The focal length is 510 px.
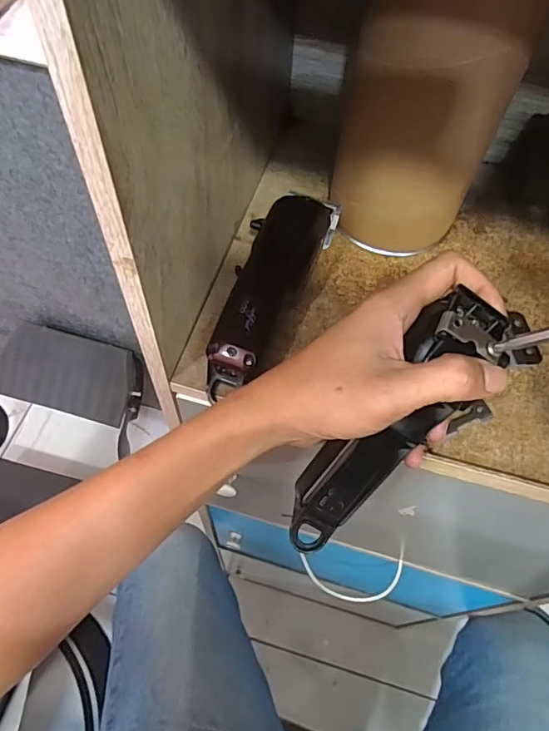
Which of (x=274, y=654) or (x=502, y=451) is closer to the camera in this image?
(x=502, y=451)

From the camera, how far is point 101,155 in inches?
7.30

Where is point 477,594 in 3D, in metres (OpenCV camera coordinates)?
(0.286, 0.324, 0.722)

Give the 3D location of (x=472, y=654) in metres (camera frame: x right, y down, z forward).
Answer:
(0.247, 0.362, 0.638)

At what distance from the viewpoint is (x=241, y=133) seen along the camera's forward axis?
34.4 cm

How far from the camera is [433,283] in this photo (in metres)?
0.28

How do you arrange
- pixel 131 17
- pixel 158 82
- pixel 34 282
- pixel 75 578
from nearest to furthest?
pixel 131 17, pixel 158 82, pixel 75 578, pixel 34 282

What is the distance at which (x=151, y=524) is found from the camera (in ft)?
0.94

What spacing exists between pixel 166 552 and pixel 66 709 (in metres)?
0.54

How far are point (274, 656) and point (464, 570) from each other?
3.734 feet

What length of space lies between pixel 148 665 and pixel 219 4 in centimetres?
57.9

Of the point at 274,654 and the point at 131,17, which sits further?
the point at 274,654

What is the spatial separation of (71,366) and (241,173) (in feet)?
2.38

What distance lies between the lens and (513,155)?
439mm

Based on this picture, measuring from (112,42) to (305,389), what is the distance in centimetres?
17.3

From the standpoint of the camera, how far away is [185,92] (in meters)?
0.24

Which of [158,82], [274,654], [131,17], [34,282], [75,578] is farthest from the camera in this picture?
[274,654]

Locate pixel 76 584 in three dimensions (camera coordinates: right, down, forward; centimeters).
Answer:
(-10.8, 11.9, 27.8)

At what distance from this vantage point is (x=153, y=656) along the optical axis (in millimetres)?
541

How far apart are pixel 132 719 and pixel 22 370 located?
693mm

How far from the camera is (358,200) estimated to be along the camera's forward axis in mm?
374

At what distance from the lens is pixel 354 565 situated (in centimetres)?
68.3
